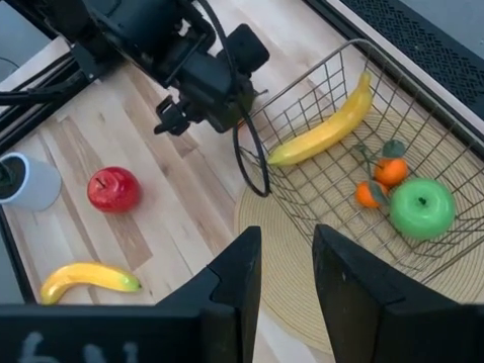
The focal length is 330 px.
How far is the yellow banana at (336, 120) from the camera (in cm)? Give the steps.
True span ≈ 16.7 cm
Edge pixels: (285, 165), (371, 91)
Apparent span = √((371 − 285)² + (165 − 91)²) = 113 px
Depth = focal length × true span / apparent span = 330 × 16.7 / 113 = 48.8 cm
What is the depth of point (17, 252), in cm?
62.6
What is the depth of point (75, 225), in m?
0.609
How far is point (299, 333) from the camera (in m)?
0.465
